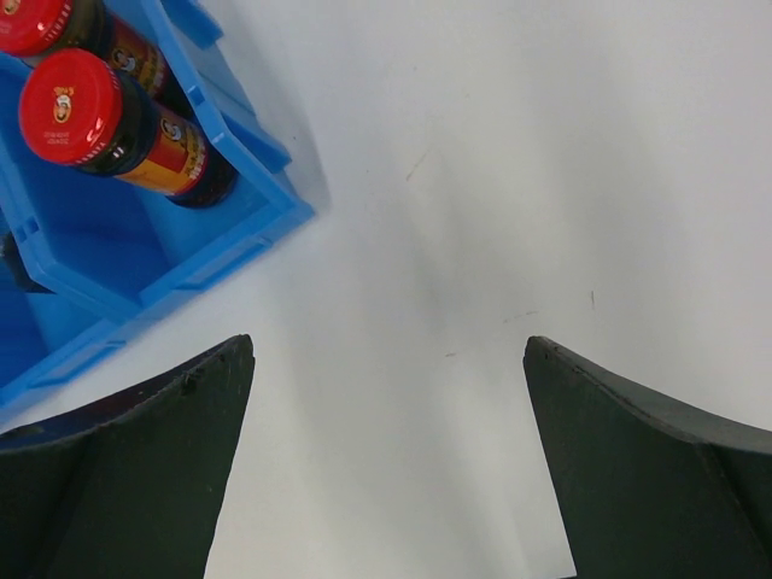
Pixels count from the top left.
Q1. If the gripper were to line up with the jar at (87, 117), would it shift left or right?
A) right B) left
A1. B) left

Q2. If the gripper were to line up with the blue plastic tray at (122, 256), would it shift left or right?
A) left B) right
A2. A) left

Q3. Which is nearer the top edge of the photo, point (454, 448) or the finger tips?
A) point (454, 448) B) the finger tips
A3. B) the finger tips

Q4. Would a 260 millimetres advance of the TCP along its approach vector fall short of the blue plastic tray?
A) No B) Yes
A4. A) No

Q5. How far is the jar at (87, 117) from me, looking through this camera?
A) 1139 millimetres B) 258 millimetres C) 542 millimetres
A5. B) 258 millimetres

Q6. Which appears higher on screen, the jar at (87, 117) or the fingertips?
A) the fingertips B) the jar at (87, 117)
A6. B) the jar at (87, 117)

